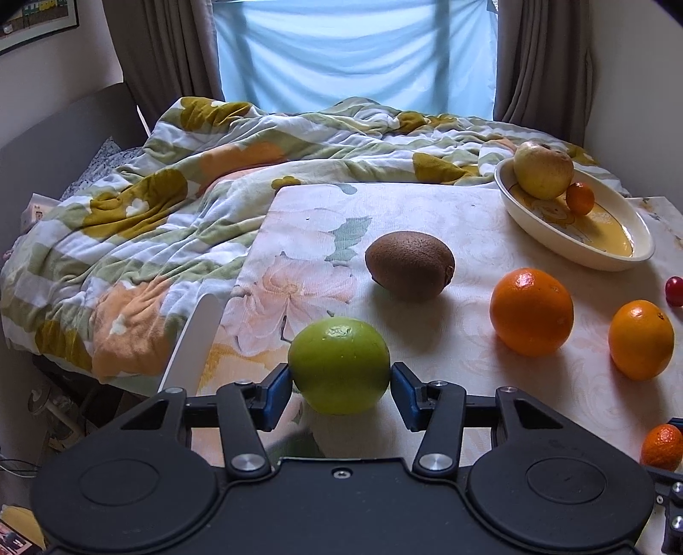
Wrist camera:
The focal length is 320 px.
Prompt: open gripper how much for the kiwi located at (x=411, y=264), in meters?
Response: 0.055m

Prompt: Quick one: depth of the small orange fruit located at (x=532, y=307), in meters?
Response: 0.158m

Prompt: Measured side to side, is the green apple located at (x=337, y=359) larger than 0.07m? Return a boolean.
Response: false

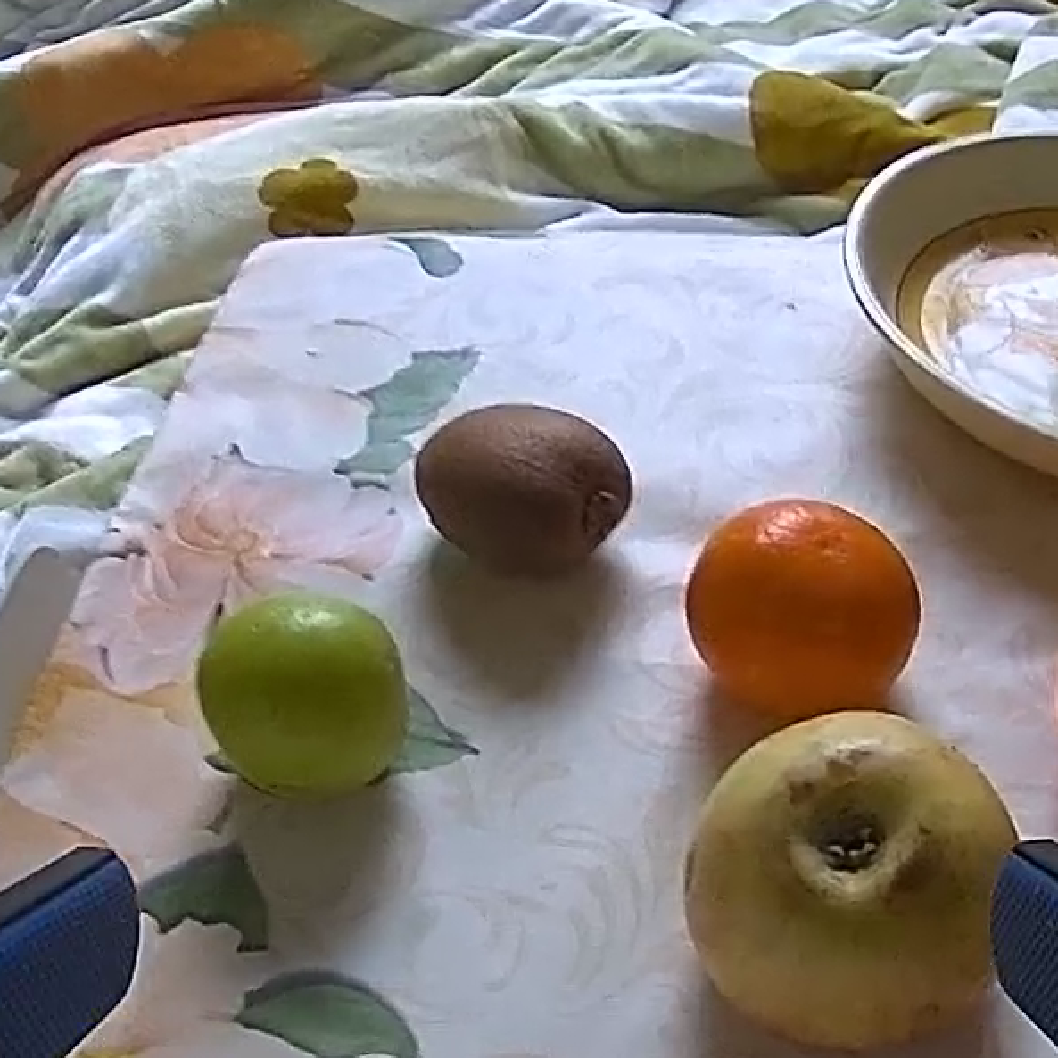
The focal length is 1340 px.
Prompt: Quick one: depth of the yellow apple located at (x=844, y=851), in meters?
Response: 0.249m

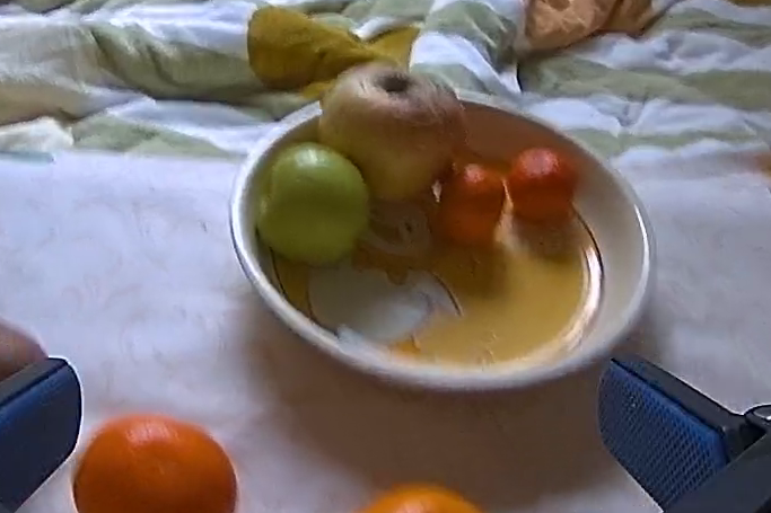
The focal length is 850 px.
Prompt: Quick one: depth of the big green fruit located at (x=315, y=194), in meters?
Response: 0.367m

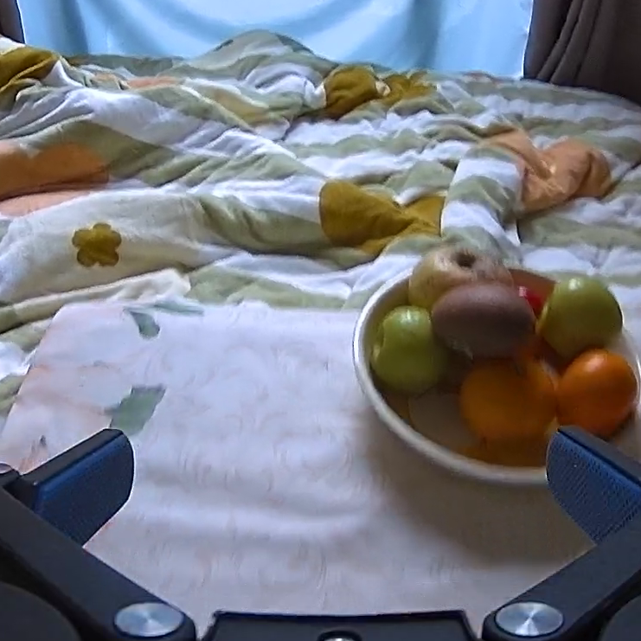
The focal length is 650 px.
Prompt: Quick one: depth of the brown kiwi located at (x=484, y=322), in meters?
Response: 0.360m

